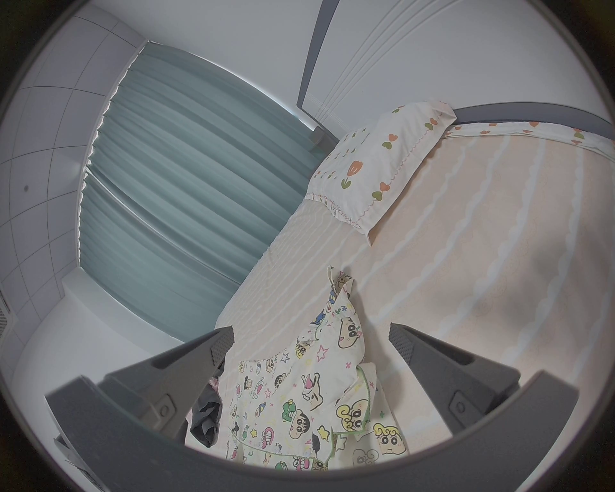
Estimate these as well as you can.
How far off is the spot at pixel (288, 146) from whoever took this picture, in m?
1.31

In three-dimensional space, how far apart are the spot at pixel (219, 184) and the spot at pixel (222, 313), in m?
1.21

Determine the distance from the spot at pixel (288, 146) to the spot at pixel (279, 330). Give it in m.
1.41

